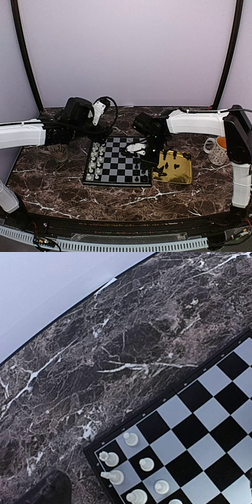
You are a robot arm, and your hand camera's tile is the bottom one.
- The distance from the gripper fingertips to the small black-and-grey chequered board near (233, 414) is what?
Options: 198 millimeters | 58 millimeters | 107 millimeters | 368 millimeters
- 198 millimeters
